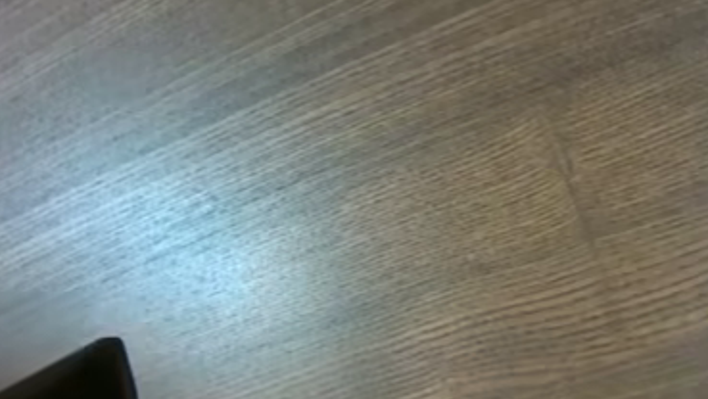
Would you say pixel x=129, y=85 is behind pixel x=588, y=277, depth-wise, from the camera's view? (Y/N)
Y

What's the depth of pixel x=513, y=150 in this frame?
Roughly 0.235 m

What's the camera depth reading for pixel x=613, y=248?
Roughly 0.227 m

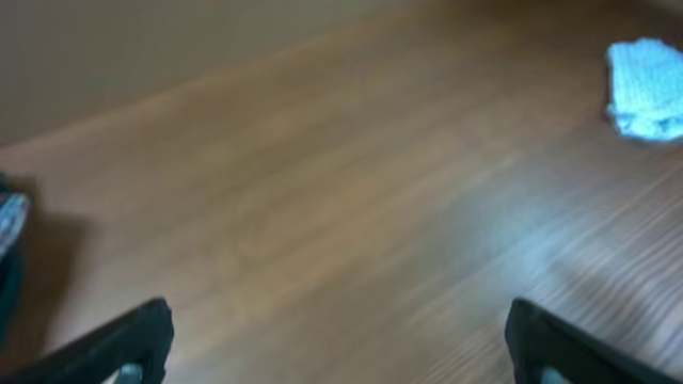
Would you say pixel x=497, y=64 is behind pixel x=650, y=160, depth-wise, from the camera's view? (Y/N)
Y

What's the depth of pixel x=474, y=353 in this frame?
Roughly 0.327 m

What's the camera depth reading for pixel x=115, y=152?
Roughly 0.458 m

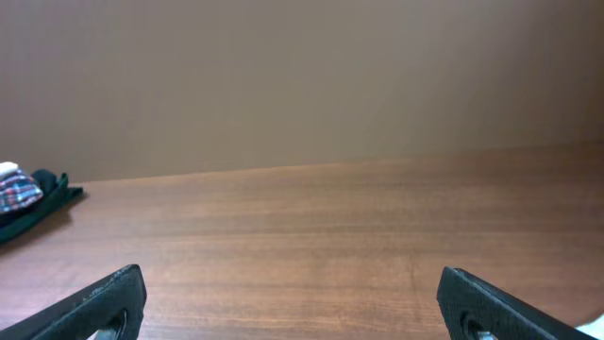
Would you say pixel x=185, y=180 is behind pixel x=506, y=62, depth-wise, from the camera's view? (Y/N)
Y

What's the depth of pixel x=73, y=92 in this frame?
Roughly 0.641 m

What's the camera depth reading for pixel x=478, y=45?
Roughly 0.507 m

